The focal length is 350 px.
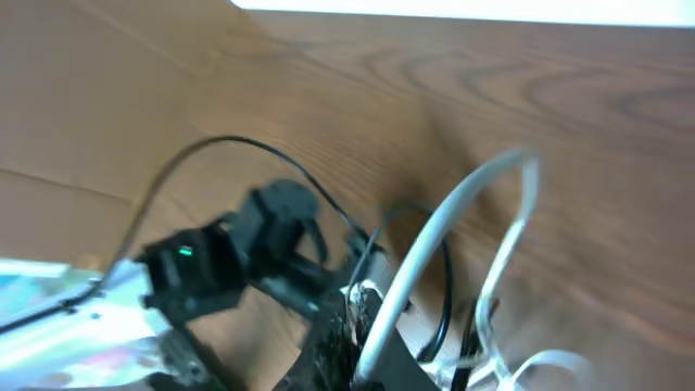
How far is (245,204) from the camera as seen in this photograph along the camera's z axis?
1.110 ft

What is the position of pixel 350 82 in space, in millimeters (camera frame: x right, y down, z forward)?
(12, -214, 673)

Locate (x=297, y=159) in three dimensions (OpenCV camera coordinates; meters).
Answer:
(-0.093, -0.068, 0.694)

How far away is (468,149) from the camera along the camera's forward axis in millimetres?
510

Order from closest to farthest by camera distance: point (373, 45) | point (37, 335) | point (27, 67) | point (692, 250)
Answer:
1. point (37, 335)
2. point (692, 250)
3. point (373, 45)
4. point (27, 67)

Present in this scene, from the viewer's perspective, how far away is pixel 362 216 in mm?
576

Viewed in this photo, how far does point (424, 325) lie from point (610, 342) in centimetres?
20.5

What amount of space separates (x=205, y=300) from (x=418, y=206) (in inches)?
12.84

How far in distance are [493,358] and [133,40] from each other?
3.249 ft

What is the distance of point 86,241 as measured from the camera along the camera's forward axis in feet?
3.13

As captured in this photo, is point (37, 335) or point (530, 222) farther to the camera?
point (530, 222)

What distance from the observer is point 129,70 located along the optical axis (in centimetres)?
86.5

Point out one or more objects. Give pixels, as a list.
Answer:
- cord [421, 249]

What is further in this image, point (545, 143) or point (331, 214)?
point (331, 214)

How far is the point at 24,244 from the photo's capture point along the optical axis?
86.3 centimetres

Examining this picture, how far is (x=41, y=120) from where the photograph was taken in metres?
0.79

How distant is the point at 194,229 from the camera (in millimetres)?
360

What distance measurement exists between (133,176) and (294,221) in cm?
83.2
